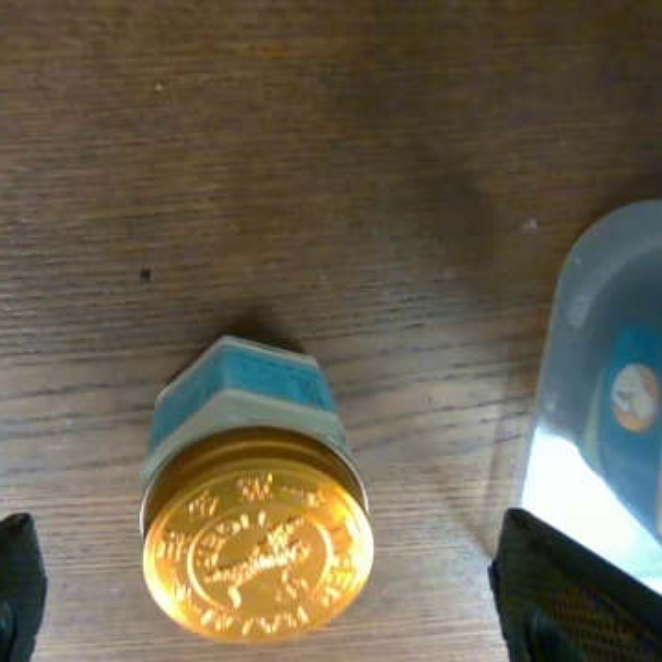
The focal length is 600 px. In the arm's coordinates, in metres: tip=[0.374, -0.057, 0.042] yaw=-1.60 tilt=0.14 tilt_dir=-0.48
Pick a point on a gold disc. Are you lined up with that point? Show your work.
Gold disc: pixel (258, 539)
Going straight down, the gripper lands at: (267, 537)
Error right in the picture ≈ -0.001 m
Error up in the picture ≈ -0.001 m
Picture right, in the arm's axes = (cos(yaw), sin(yaw)) = (cos(-1.60), sin(-1.60)) = (-0.029, -1.000)
Picture up, in the arm's axes = (-sin(yaw), cos(yaw)) = (1.000, -0.029)
Move = error right · picture right + error up · picture up = -0.001 · (-0.029, -1.000) + (-0.001) · (1.000, -0.029) = (-0.001, 0.001) m
Target = tip + move = (0.374, -0.057) + (-0.001, 0.001) = (0.373, -0.056) m
Distance to move = √((-0.001)² + 0.001²) = 0.001 m
Lined up (within 0.02 m)? 0.001 < 0.02, so yes
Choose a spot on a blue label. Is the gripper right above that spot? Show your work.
Blue label: pixel (241, 368)
Going straight down, the gripper lands at: (267, 537)
Error right in the picture ≈ -0.003 m
Error up in the picture ≈ 0.016 m
Picture right, in the arm's axes = (cos(yaw), sin(yaw)) = (cos(-1.60), sin(-1.60)) = (-0.029, -1.000)
Picture up, in the arm's axes = (-sin(yaw), cos(yaw)) = (1.000, -0.029)
Move = error right · picture right + error up · picture up = -0.003 · (-0.029, -1.000) + 0.016 · (1.000, -0.029) = (0.016, 0.003) m
Target = tip + move = (0.374, -0.057) + (0.016, 0.003) = (0.390, -0.054) m
Distance to move = √(0.016² + 0.003²) = 0.016 m
Lined up (within 0.02 m)? 0.016 < 0.02, so yes
